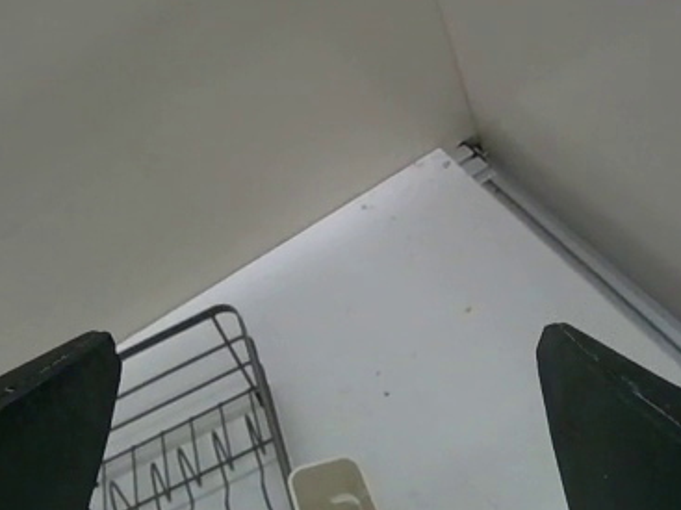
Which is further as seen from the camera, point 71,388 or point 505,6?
point 505,6

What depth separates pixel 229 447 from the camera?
65.0 centimetres

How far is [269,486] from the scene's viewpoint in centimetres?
61.0

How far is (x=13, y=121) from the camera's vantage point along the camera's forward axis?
630 mm

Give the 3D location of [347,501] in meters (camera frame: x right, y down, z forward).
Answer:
(0.005, 0.148, 0.441)

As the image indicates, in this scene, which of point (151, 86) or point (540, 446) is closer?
point (540, 446)

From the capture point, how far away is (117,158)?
68.6 cm

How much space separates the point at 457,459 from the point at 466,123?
0.396 meters

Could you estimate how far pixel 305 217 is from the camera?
0.808 m

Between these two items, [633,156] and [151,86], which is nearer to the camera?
[633,156]

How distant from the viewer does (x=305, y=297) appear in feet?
2.442

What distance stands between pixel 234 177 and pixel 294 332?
16.9 centimetres

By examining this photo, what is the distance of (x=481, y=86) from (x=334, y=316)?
0.900ft

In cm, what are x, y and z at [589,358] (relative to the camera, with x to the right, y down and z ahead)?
(4.1, 1.7, 11.9)

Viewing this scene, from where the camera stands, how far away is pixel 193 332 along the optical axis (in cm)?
76.4

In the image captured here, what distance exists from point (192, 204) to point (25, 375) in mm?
640

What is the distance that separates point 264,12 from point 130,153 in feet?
0.589

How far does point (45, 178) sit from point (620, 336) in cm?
52.0

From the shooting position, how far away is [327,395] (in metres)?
0.653

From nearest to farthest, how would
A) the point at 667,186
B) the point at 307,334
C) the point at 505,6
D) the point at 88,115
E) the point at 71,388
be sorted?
1. the point at 71,388
2. the point at 667,186
3. the point at 505,6
4. the point at 88,115
5. the point at 307,334

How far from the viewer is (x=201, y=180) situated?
73.3 centimetres

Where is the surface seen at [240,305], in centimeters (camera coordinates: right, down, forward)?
(-10.4, 5.2, 76.9)

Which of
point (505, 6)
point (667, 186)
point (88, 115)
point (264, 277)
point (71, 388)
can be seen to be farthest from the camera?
point (264, 277)
